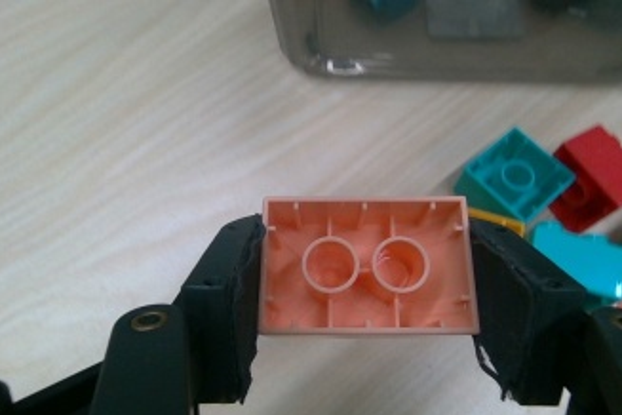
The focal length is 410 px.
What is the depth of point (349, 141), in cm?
19.5
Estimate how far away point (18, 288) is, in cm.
17.0
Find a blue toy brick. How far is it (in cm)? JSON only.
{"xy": [512, 179], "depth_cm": 17.1}
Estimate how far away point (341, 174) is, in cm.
18.9
